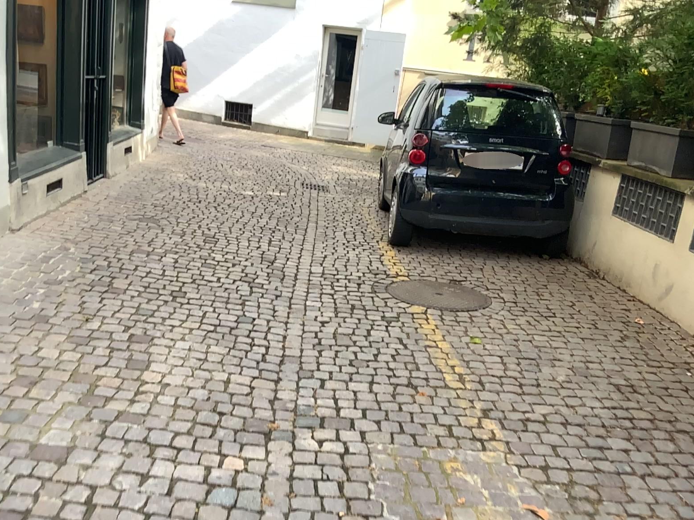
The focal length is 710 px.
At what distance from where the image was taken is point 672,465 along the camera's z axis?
9.64ft

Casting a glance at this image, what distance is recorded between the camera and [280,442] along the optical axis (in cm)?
279

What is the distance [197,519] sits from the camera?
2.23 m

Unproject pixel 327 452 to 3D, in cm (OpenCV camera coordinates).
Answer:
(-8, 75, 276)

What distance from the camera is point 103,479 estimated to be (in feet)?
7.68

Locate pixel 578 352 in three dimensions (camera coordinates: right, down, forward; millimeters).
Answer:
(1337, 534, 4178)

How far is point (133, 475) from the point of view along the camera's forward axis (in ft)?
7.85

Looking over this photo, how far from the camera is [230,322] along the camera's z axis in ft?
13.2

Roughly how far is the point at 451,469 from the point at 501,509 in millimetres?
282

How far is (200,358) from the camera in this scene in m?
3.46

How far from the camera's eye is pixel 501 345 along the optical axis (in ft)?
13.7

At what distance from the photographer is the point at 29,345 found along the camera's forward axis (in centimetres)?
328

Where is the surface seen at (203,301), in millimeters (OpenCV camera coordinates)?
(-873, 255, 4292)

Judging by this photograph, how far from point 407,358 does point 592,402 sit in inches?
36.6
